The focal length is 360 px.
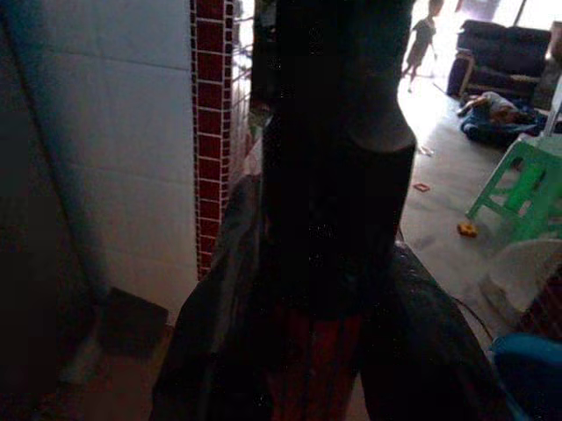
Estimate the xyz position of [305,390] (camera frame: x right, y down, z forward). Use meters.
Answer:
(0.004, 0.039, 0.076)

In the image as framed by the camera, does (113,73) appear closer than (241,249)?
No

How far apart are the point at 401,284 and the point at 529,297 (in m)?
1.30

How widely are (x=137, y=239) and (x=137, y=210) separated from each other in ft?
0.27

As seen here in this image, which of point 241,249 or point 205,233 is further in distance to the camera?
point 205,233

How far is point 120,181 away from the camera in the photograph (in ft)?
2.57

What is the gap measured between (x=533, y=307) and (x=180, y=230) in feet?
3.18

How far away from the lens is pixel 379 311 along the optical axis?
6.6cm

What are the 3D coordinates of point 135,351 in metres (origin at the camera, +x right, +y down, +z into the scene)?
(-0.382, 0.368, 0.917)

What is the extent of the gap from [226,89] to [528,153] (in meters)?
1.37

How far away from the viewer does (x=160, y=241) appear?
2.783 ft

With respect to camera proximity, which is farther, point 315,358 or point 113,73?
point 113,73

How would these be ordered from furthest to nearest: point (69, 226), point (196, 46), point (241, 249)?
point (69, 226)
point (196, 46)
point (241, 249)

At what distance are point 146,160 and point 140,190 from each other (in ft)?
0.26

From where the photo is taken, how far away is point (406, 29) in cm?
6.3

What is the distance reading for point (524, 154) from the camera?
1465 millimetres

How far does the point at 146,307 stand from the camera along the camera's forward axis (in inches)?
37.85

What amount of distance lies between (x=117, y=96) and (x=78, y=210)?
0.32 metres

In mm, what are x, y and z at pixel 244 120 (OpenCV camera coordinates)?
(-88, -196, 796)

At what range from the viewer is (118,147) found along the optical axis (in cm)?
74.2

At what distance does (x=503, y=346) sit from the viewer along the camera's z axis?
2.732 ft

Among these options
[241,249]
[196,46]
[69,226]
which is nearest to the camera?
[241,249]

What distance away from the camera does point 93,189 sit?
809 millimetres
